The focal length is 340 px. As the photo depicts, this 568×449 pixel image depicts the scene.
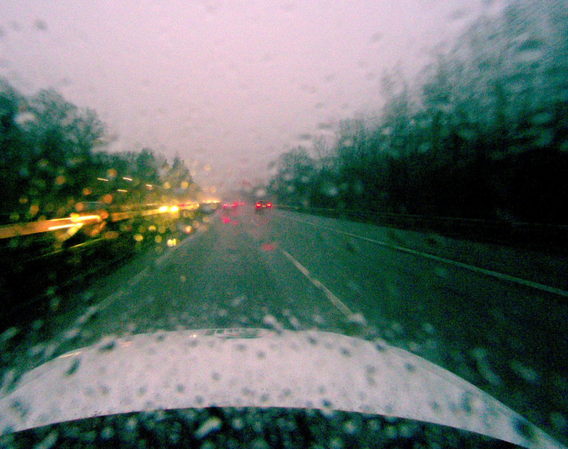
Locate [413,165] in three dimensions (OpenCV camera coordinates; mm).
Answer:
(18059, -8511, 52516)

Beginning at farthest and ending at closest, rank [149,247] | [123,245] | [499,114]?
1. [499,114]
2. [149,247]
3. [123,245]

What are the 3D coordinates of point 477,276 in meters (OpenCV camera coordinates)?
(3.66, 0.97, 7.47)

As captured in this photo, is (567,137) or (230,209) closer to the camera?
(567,137)

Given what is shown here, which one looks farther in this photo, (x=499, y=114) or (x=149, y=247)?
(x=499, y=114)

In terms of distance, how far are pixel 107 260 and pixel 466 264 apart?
8.55 meters

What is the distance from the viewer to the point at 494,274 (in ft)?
25.9

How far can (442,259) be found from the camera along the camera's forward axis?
378 inches

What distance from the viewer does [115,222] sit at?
10936 mm

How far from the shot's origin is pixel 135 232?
13.8 metres

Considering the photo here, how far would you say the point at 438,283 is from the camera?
6906 mm

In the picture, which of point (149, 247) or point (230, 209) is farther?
point (230, 209)

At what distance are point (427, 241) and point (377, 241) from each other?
6.19 metres

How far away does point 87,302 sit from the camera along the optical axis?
4.95 metres

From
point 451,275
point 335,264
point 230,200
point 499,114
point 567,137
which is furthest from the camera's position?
point 499,114

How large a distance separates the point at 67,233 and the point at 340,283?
6.31 meters

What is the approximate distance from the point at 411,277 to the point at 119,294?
548 centimetres

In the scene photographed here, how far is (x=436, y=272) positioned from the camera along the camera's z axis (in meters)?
7.79

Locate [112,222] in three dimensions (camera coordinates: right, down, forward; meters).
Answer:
(-5.89, -0.05, 10.95)

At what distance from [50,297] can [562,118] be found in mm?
43275

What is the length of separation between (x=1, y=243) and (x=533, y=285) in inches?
380

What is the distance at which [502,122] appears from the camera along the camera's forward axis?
49412 mm

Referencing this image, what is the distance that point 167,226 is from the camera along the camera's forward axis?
56.5 ft
